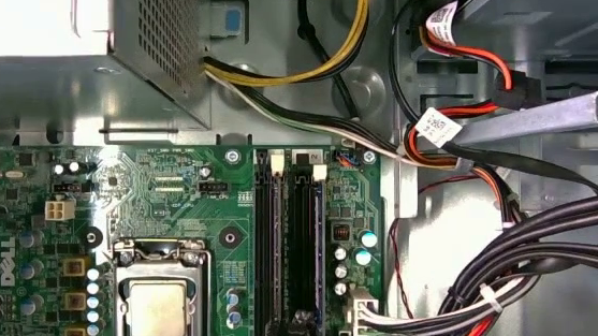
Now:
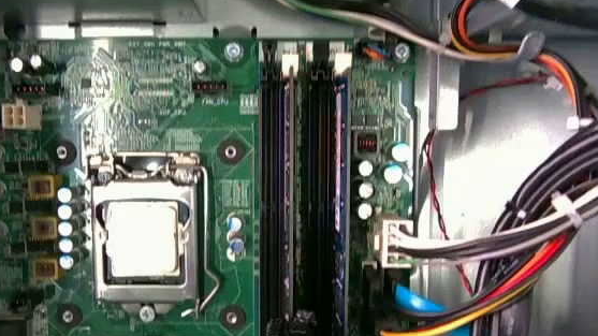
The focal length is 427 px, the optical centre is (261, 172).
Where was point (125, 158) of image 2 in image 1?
[143, 243]
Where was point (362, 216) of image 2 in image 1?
[338, 292]
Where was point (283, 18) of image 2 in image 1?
[274, 127]
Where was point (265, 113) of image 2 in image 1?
[258, 207]
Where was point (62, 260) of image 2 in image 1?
[89, 328]
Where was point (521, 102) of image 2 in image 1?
[471, 193]
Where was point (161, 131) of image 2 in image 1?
[173, 220]
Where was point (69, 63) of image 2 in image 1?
[99, 165]
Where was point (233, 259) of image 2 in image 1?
[232, 327]
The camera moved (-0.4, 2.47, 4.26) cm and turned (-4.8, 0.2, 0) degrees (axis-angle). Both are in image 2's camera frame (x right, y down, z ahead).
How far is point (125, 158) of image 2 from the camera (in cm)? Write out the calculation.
Match in image 1: (143, 243)
Lens distortion: small
With the camera's turn undone = (143, 243) rotated by (4.8, -0.2, 0) degrees = (143, 207)
Parallax in y = 207 - 158 = 49 px
Pixels from centre = 207 - 172 = 35 px
Depth = (focal length * move down - pixels from centre * move ahead) / parallax = (427 * 2.47 - 35 * 4.26) / 49 = (1054.69 - 149.1) / 49 = 905.59 / 49 = 18.5 cm
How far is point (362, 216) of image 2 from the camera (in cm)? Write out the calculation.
Match in image 1: (338, 292)
Lens distortion: small
With the camera's turn undone = (338, 292) rotated by (4.8, -0.2, 0) degrees = (335, 254)
Parallax in y = 254 - 216 = 38 px
Pixels from centre = 254 - 172 = 82 px
Depth = (focal length * move down - pixels from centre * move ahead) / parallax = (427 * 2.47 - 82 * 4.26) / 38 = (1054.69 - 349.32) / 38 = 705.37 / 38 = 18.6 cm
